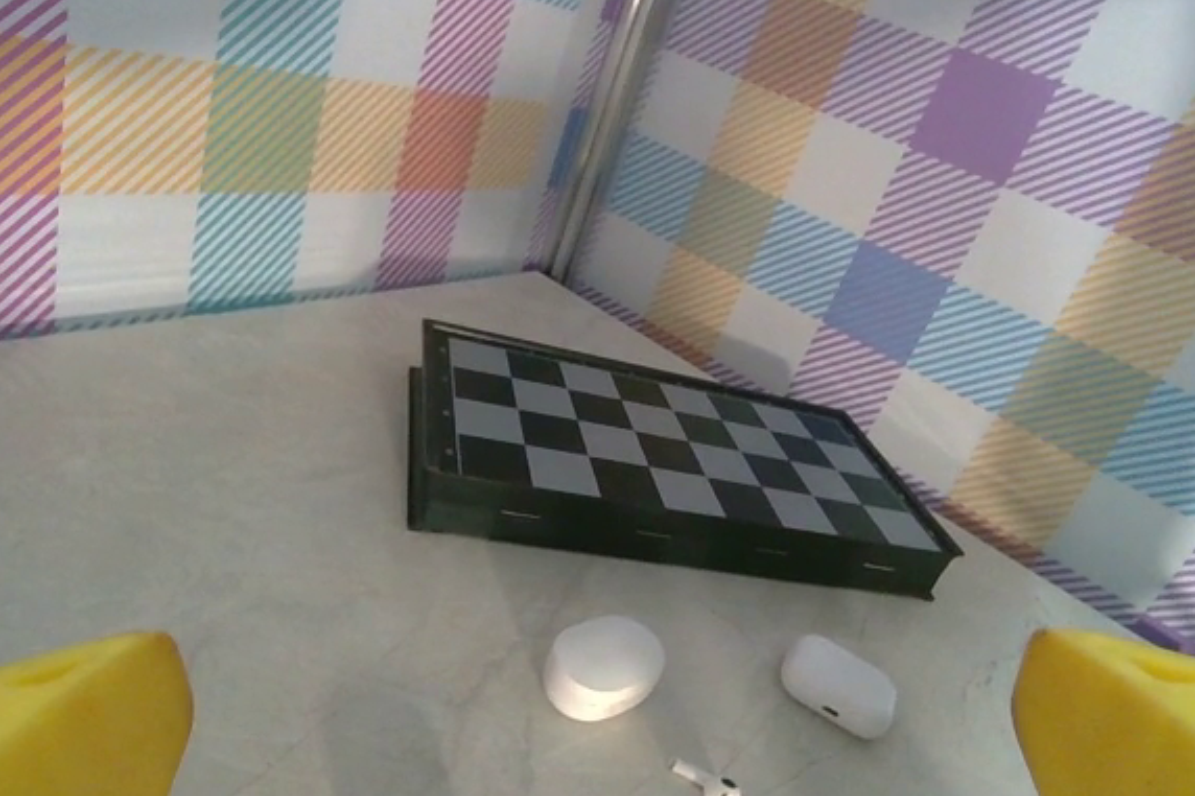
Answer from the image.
### Provide the 3D position vector of the earbud in the camera's frame, axes x right, y down, z forward, in meters.
[0.053, 0.179, 0.343]

